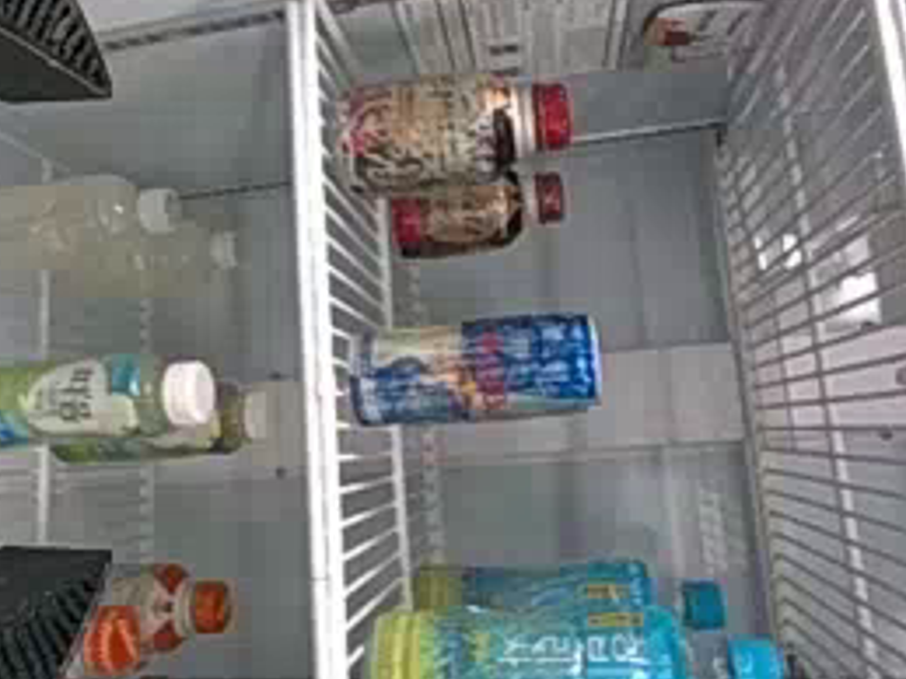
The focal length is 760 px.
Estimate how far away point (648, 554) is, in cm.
66.2
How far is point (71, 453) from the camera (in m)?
0.597
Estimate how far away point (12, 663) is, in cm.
13.0
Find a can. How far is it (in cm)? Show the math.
Pixel: (477, 369)
Edge pixels: (349, 381), (600, 359)
Span in the image = √((600 − 349)² + (381 − 359)²) = 252 px
Actual span ≈ 13.2 cm
Depth = focal length × actual span ÷ span in the image = 760 × 13.2 ÷ 252 = 39.8 cm
